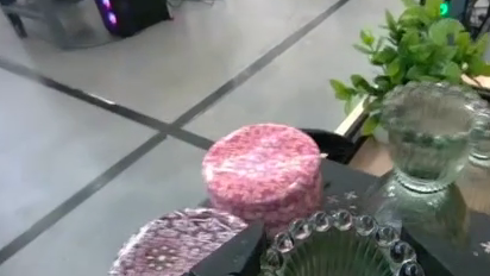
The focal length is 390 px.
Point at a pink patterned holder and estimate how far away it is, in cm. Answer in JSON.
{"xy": [262, 165], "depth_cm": 16.8}
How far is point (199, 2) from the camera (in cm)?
302.9
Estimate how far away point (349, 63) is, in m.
2.190
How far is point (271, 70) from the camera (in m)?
2.181
